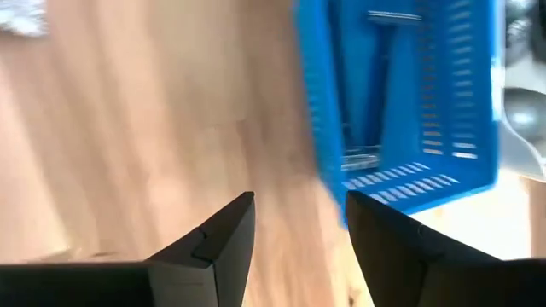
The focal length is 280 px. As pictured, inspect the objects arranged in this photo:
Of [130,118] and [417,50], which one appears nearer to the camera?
[130,118]

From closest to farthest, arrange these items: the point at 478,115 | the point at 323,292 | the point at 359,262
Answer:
the point at 359,262, the point at 478,115, the point at 323,292

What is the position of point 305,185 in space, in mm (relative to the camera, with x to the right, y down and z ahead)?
(22, 24, 209)

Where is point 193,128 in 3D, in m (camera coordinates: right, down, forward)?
(-0.055, -0.017, 0.180)

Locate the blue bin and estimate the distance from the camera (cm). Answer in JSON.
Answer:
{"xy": [401, 101], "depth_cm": 21.4}

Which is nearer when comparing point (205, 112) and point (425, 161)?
point (205, 112)

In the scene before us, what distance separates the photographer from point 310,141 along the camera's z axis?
8.04 inches

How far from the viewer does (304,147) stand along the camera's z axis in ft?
0.669

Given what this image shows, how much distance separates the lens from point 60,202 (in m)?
0.165

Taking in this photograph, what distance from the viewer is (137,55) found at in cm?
16.4

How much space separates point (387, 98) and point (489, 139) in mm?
71

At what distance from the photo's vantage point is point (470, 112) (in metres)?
0.184

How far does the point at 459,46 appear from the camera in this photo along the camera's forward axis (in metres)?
0.178

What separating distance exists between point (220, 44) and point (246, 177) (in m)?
0.090

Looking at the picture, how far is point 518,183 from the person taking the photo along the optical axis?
0.271 m

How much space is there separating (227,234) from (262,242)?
14.6cm

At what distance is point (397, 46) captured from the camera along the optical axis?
205mm

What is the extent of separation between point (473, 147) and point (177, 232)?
8.30 inches
